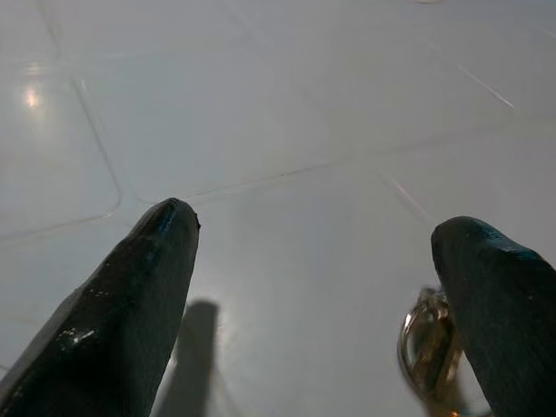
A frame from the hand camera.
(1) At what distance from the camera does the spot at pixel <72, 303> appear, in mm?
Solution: About 62mm
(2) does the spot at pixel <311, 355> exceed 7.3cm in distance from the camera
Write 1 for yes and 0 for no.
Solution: 1
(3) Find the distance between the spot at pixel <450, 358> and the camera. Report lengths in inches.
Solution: About 4.4in
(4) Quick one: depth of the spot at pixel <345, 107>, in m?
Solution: About 0.191m
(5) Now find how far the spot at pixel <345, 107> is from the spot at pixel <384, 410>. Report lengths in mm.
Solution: About 141mm
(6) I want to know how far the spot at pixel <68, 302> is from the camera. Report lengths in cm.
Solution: About 6.5cm
